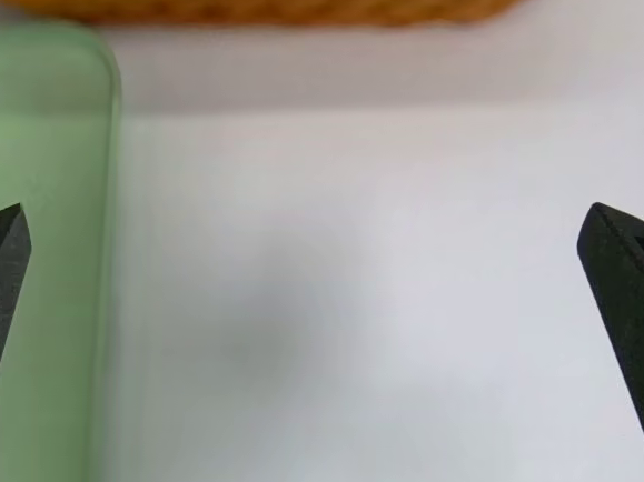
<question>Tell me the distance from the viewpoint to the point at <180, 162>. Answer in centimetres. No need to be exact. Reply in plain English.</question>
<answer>From the lens, the point at <180, 162> is about 32 cm away.</answer>
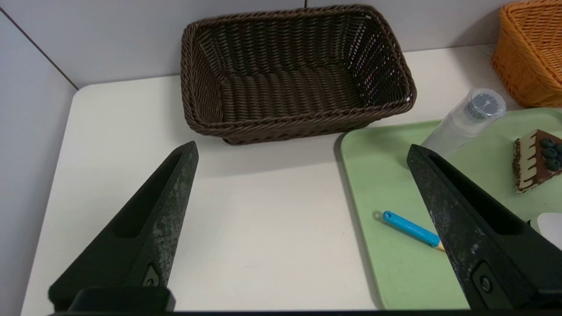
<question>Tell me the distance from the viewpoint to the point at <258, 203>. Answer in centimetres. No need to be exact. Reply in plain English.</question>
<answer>From the lens, the point at <258, 203> is about 40 cm away.</answer>
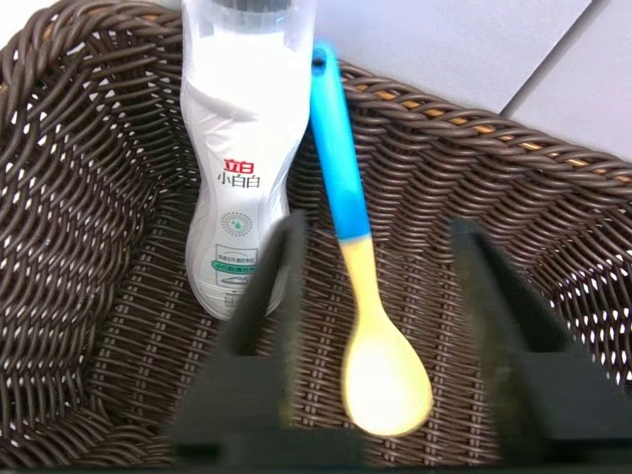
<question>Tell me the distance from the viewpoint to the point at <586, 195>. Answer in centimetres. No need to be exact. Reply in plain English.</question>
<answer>From the lens, the point at <586, 195> is about 17 cm away.</answer>
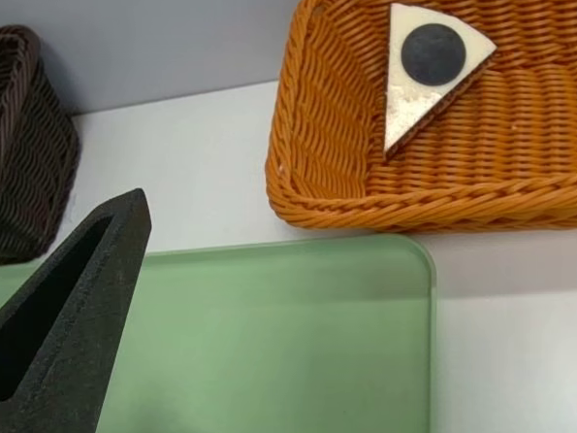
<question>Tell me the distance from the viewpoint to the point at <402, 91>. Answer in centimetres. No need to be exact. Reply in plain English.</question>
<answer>From the lens, the point at <402, 91> is about 39 cm away.</answer>
